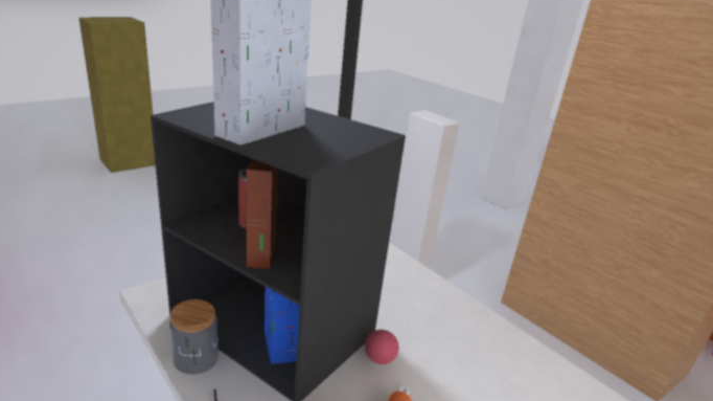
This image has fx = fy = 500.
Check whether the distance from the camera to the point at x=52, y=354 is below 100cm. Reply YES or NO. NO
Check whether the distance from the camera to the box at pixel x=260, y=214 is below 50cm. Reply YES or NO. NO
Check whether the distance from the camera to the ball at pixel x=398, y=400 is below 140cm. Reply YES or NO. YES
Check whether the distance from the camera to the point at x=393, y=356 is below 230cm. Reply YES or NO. YES
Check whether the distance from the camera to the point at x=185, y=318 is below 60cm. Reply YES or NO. NO
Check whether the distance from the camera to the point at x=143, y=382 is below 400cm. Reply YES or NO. YES
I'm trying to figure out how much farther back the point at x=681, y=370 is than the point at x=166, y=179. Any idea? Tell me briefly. The point at x=681, y=370 sits 93.7cm further back.
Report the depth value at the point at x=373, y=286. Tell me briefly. The camera is 96.3cm from the point at x=373, y=286.
